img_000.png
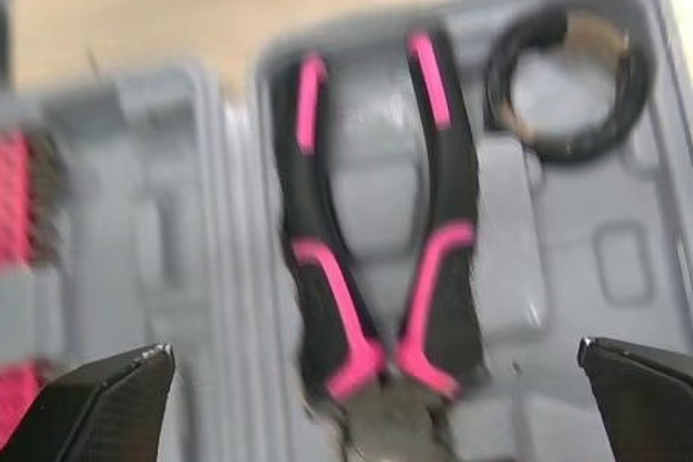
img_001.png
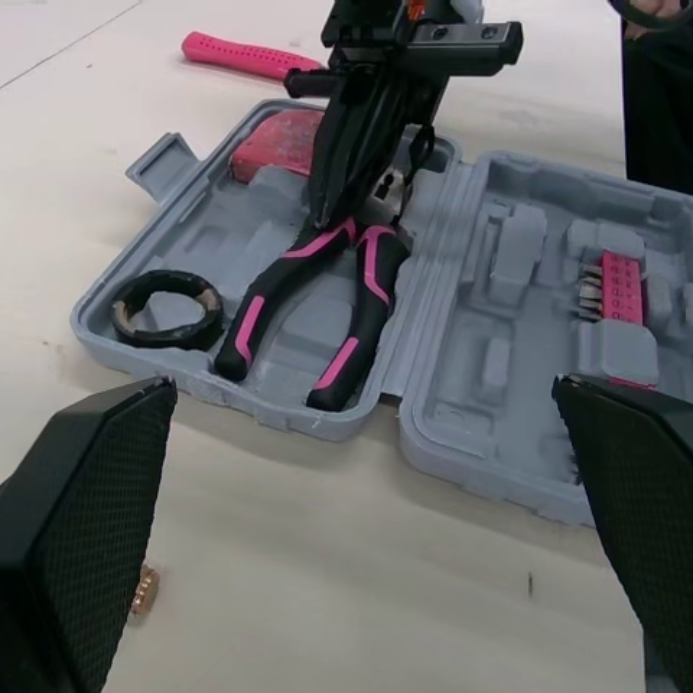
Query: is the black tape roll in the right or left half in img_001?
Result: left
